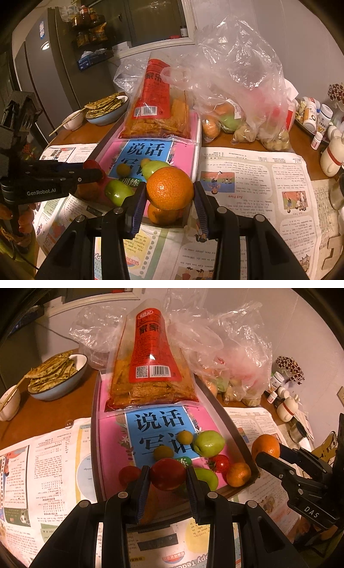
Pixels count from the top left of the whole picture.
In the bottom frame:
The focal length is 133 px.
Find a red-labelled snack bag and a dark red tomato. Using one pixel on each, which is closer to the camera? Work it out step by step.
Red-labelled snack bag: at (150, 359), depth ~ 19.3 cm
Dark red tomato: at (168, 476), depth ~ 10.4 cm
Comparison: 10.4 < 19.3
Closer: dark red tomato
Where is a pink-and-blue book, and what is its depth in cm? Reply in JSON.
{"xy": [159, 434], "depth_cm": 21.1}
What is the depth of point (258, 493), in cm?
19.1
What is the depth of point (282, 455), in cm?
13.5
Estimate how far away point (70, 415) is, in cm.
20.8
